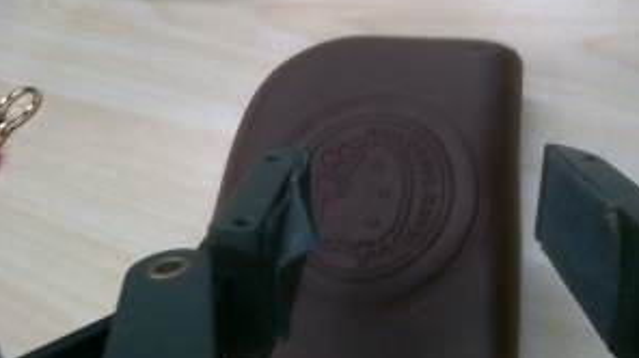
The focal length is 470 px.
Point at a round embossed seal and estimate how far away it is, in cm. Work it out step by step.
Location: (396, 188)
Endpoints: (390, 102), (393, 298)
Apparent size = √((393 − 390)² + (298 − 102)²) = 196 px
Physical size ≈ 5.6 cm
Distance from the camera = focal length × physical size ÷ apparent size = 470 × 5.6 ÷ 196 = 13.4 cm
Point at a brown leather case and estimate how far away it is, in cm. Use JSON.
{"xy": [398, 108], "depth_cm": 13.8}
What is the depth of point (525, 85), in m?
0.163
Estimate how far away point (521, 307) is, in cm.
12.9
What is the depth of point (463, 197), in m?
0.121
